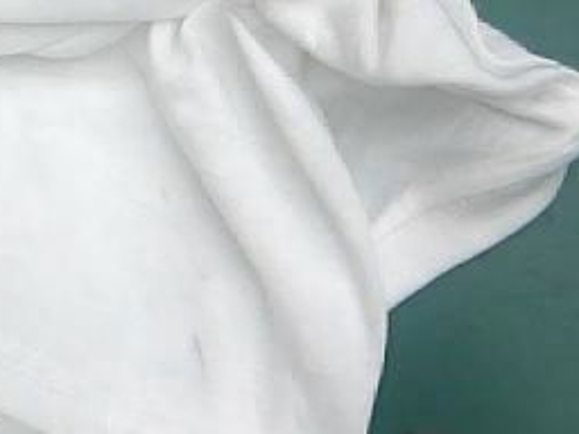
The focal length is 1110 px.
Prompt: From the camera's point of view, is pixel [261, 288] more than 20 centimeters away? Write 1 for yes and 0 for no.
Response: 1

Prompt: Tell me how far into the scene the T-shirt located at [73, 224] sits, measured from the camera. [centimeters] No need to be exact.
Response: Approximately 32 centimeters.

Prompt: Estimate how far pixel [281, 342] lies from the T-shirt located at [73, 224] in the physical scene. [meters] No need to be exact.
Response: Around 0.07 meters.

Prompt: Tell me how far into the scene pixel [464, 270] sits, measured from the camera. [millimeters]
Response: The depth is 314 millimeters.

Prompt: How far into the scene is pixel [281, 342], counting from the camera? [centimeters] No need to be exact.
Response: I'd say 31 centimeters.

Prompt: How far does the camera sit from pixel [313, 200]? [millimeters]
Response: Depth: 314 millimeters.

